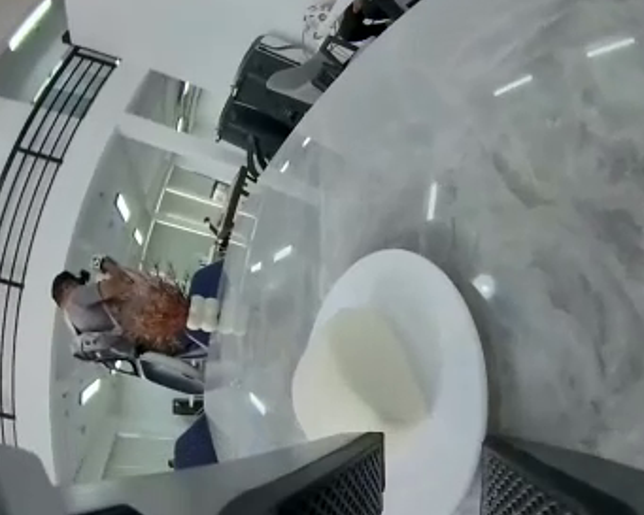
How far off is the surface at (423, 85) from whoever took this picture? About 20.1 cm.
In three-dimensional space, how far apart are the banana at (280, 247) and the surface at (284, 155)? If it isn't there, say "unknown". unknown
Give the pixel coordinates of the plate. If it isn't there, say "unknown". (452, 372)
